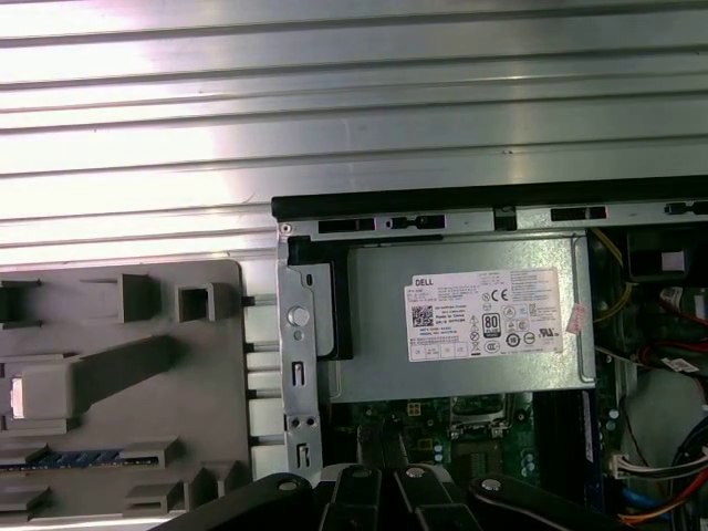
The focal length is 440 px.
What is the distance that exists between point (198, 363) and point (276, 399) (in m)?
0.07

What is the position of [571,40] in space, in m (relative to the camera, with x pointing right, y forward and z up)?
(0.193, 0.383, 0.204)

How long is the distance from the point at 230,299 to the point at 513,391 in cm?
24.3

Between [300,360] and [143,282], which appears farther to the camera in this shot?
[143,282]

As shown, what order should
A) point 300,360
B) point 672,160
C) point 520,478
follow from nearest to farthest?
point 300,360, point 520,478, point 672,160

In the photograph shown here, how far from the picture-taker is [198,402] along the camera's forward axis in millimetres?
370

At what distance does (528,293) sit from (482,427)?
7.05 inches

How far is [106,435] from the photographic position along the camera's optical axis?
0.37m

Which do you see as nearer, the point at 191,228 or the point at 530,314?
the point at 530,314

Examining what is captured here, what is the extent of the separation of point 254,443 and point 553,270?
284mm

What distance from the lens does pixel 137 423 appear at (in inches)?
14.51

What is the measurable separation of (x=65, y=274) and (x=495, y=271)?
35.3 centimetres

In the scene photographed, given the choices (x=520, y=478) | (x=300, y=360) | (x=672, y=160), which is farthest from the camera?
(x=672, y=160)

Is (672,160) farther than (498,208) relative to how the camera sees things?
Yes

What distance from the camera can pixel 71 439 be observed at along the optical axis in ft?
1.21

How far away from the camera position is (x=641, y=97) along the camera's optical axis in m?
0.38

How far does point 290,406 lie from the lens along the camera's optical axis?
20.4 centimetres

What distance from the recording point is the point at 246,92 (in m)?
0.38

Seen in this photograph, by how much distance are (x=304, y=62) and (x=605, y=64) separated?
26.5cm

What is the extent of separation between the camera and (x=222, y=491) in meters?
0.33

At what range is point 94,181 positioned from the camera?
0.38 metres

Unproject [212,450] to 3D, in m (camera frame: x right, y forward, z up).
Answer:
(-0.118, 0.368, -0.151)

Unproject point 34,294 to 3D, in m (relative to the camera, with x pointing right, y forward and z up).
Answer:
(-0.273, 0.372, -0.020)
